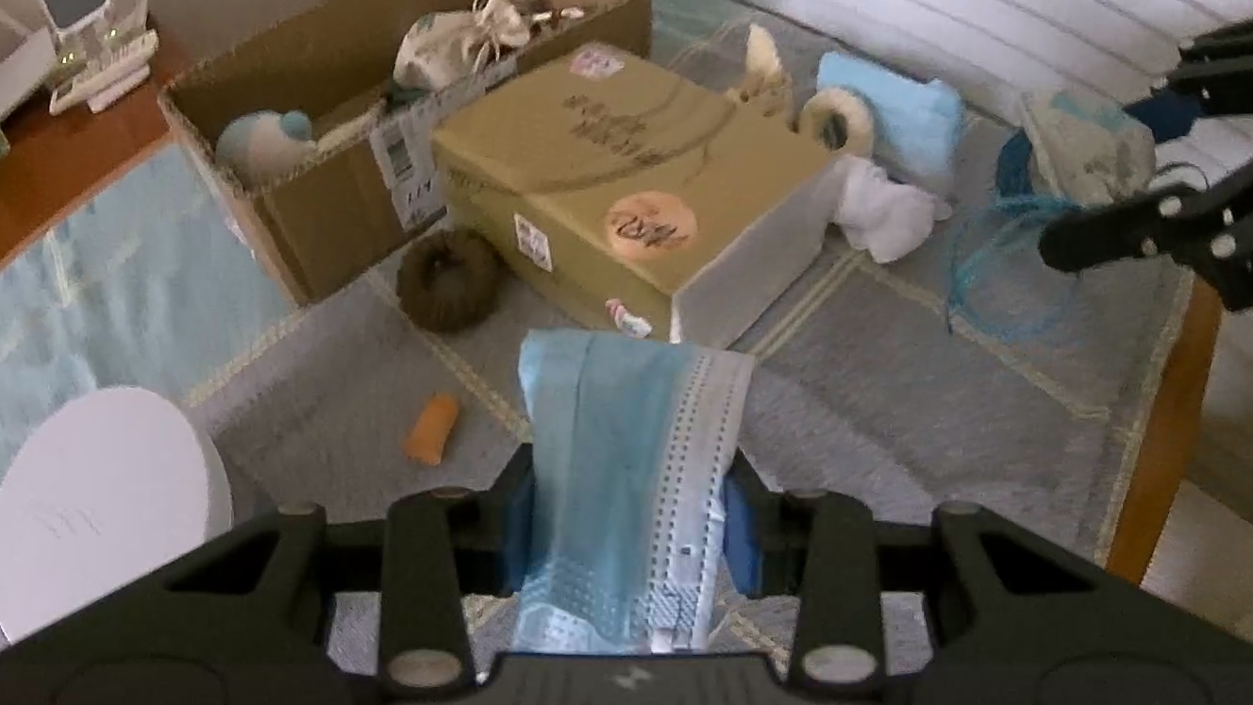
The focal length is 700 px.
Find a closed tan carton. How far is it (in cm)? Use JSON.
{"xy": [629, 188], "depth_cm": 24.0}
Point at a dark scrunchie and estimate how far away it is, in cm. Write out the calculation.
Position in the image: (445, 282)
Edges: (410, 320), (489, 241)
Apparent span = √((489 - 410)² + (320 - 241)²) = 112 px
Physical span ≈ 4.6 cm
Depth = focal length · physical span / apparent span = 700 · 4.6 / 112 = 28.7 cm
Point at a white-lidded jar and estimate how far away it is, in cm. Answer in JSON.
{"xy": [103, 510], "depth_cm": 15.4}
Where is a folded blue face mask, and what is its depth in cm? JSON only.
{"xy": [629, 463], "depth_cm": 12.6}
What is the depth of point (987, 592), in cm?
6.8
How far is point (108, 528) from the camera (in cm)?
15.1
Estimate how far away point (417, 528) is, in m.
0.09
